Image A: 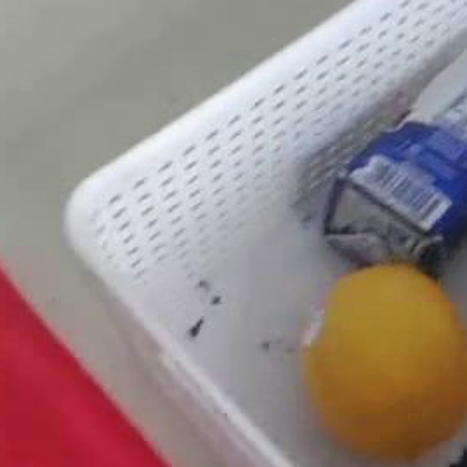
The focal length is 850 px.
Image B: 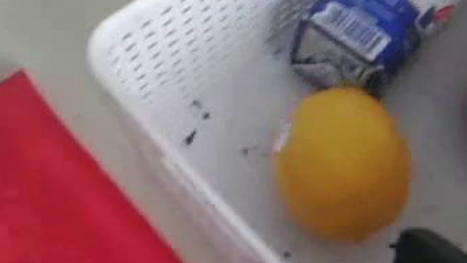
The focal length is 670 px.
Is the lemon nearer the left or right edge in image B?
right
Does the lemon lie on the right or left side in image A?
right
